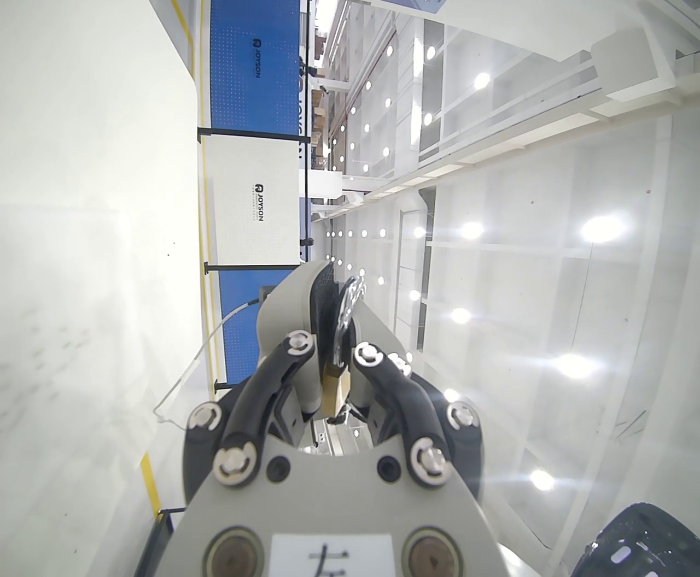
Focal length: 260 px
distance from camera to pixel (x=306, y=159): 278.0 cm
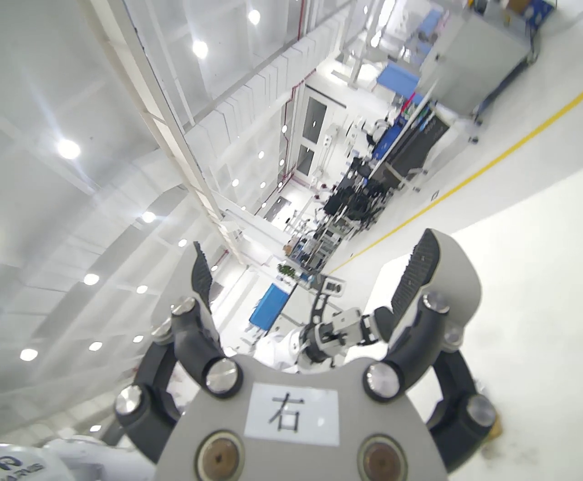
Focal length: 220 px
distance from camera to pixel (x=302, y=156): 592.4 cm
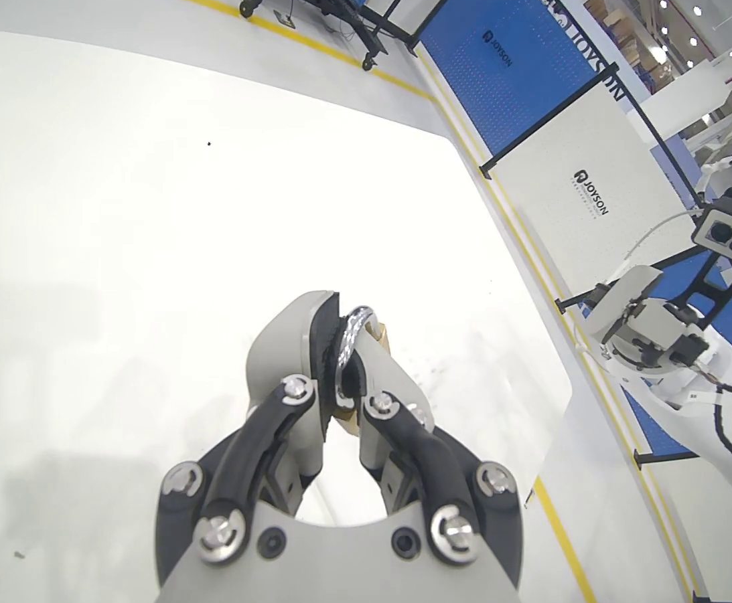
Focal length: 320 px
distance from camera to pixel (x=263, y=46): 164.1 cm
